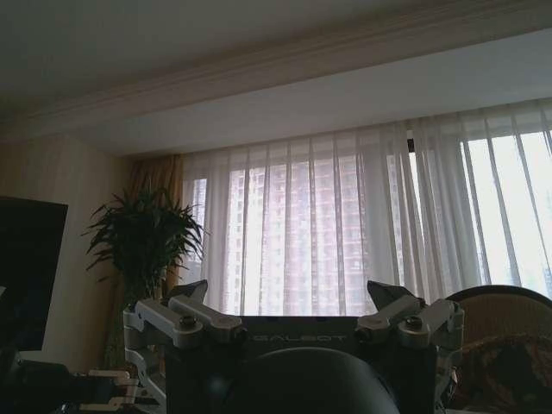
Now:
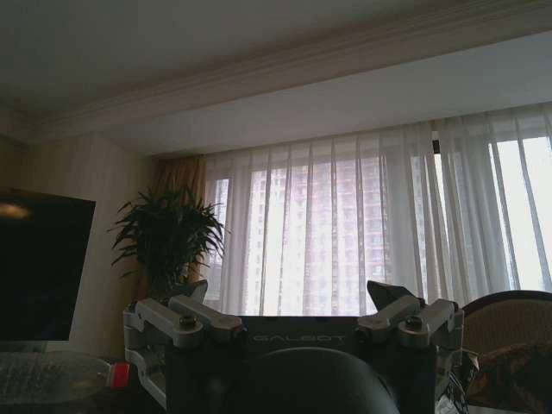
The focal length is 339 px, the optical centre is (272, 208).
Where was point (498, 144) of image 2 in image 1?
[470, 143]
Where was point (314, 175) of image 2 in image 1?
[292, 172]
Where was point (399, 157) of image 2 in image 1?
[375, 155]
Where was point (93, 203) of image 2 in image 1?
[65, 206]
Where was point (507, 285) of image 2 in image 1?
[479, 280]
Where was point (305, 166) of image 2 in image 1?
[284, 164]
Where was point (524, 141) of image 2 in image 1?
[493, 140]
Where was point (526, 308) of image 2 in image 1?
[497, 302]
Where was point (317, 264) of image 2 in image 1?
[297, 263]
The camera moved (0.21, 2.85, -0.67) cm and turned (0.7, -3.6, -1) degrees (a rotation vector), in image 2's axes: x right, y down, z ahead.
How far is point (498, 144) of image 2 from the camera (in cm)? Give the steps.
In image 1: (470, 143)
Lens distortion: small
With the camera's turn undone = (470, 143) rotated by (-0.7, 3.6, 1) degrees = (500, 149)
Disparity in y = 149 - 144 = 5 px, too small to triangulate
Estimated depth ≈ 229.4 cm
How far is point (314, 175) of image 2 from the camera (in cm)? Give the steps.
In image 1: (292, 172)
Lens distortion: small
With the camera's turn undone = (292, 172) rotated by (-0.7, 3.6, 1) degrees = (314, 177)
Disparity in y = 177 - 175 = 2 px, too small to triangulate
Estimated depth ≈ 273.6 cm
